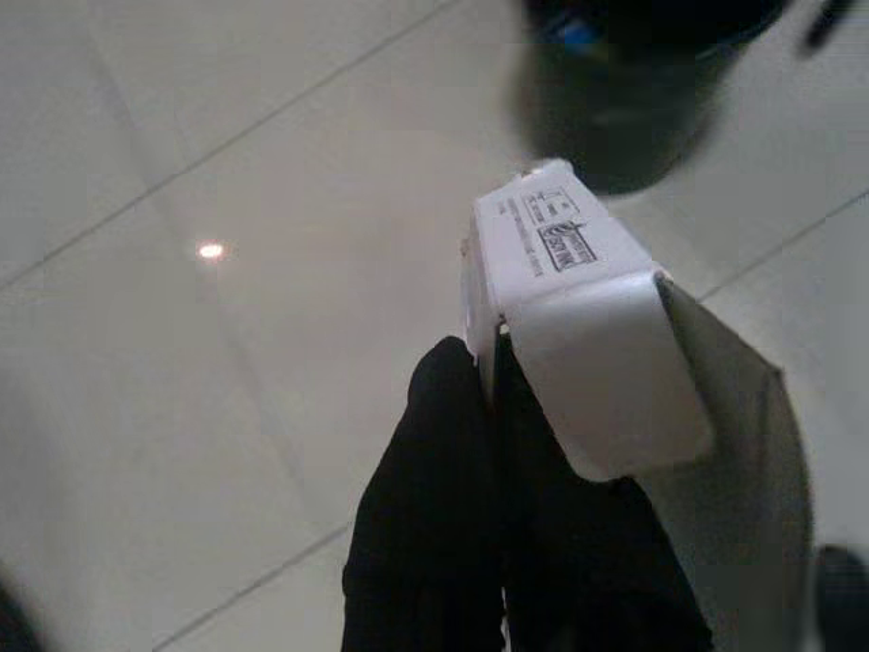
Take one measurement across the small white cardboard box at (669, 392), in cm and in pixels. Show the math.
Physical span: about 2.4 cm
Edges: (580, 474), (735, 334)
Span in pixels = sqrt((735 - 580)^2 + (474 - 334)^2) = 209 px
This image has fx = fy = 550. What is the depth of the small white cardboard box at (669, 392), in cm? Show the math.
Depth = focal length * physical span / span in pixels = 550 * 2.4 / 209 = 6.3 cm
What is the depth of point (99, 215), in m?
0.787
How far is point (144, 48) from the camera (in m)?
0.851
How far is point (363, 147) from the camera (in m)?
0.764
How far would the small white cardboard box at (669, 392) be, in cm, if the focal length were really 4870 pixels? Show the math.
Depth = focal length * physical span / span in pixels = 4870 * 2.4 / 209 = 55.9 cm
